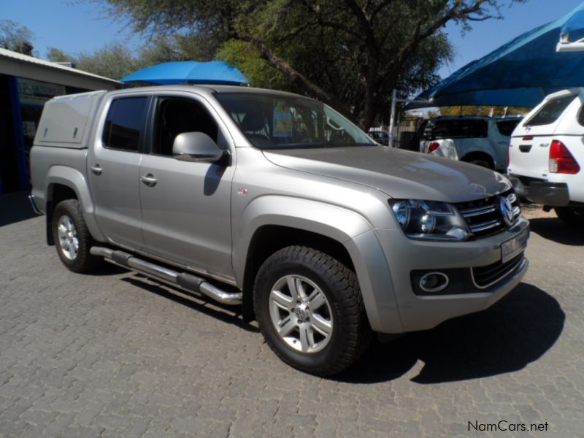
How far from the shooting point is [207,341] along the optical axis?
3.53 meters

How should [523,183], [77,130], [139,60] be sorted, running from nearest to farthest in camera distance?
1. [77,130]
2. [523,183]
3. [139,60]

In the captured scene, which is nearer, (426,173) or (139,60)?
(426,173)

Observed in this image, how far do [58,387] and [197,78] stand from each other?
919 centimetres

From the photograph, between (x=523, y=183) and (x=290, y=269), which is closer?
(x=290, y=269)

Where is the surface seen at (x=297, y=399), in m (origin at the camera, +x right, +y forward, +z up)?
(0.03, 2.78, -1.07)

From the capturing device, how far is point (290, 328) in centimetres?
304

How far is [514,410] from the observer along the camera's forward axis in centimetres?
265

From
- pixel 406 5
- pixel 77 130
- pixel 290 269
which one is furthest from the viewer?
pixel 406 5

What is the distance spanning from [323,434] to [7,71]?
11297 millimetres

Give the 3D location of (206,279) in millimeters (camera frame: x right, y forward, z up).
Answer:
(-693, 3777, -492)

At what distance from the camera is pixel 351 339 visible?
272 cm

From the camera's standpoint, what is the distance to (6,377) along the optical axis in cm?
305

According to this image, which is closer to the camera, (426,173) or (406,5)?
(426,173)

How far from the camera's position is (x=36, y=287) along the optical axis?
468 centimetres

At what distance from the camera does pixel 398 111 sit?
55.4 ft

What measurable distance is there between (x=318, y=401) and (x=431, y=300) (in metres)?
0.89

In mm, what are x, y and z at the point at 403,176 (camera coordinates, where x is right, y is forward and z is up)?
(679, 2852, 260)

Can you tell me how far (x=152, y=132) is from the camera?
3.93m

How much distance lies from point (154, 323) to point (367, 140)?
2.50 meters

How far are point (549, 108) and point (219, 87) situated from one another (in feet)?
16.4

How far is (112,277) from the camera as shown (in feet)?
16.4

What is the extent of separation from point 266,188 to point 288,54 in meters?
10.0
